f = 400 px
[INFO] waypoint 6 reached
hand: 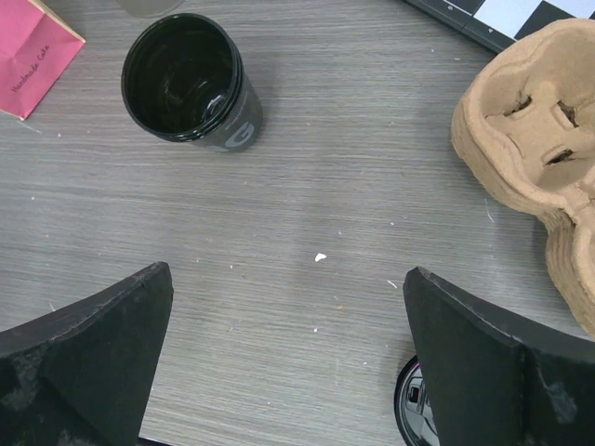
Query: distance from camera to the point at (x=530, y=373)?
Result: About 7.1 centimetres
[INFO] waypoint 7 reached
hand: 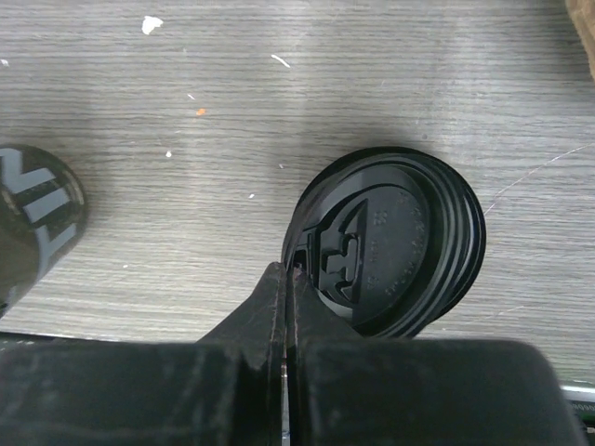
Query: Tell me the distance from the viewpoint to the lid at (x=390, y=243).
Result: About 17.4 centimetres
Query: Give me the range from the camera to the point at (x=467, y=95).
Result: About 19.1 centimetres
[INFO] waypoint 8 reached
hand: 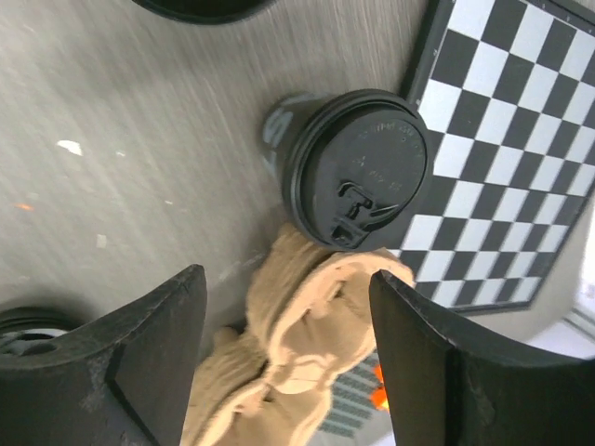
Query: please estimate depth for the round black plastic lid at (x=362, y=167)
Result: About 20.6 centimetres
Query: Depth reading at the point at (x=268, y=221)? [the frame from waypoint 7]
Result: About 22.4 centimetres
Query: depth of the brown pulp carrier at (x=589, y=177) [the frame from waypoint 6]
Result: About 24.0 centimetres
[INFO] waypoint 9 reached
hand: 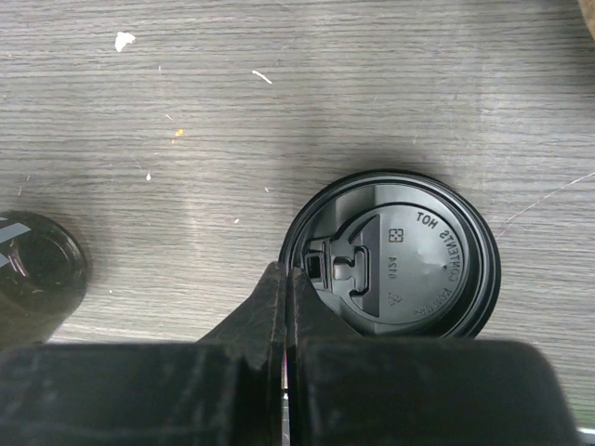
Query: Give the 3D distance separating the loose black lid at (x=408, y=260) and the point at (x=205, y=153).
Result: About 10.6 centimetres
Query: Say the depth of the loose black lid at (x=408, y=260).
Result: About 16.6 centimetres
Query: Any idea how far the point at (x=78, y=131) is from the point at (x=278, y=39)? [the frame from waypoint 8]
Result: About 13.5 centimetres
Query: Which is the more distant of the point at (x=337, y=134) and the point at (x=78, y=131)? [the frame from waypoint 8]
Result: The point at (x=78, y=131)
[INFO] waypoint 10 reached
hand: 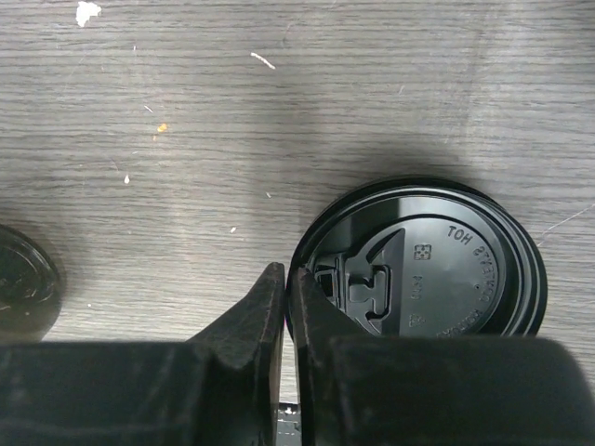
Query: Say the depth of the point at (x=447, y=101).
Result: About 14.3 centimetres
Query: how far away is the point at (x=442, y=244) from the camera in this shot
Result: About 14.5 centimetres
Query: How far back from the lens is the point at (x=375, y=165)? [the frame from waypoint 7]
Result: About 16.6 centimetres
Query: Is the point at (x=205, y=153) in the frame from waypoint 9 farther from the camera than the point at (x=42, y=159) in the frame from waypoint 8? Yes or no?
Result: No
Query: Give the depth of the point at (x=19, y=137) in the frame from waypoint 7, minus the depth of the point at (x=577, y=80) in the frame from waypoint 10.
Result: 8.6 centimetres
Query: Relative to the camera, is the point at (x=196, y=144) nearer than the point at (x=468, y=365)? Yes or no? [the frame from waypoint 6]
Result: No
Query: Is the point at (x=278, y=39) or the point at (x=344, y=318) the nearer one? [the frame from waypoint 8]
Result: The point at (x=278, y=39)
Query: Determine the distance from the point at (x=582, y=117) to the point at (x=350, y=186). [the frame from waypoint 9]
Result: About 10.1 centimetres
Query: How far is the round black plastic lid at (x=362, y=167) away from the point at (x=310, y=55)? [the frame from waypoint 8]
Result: About 11.1 centimetres
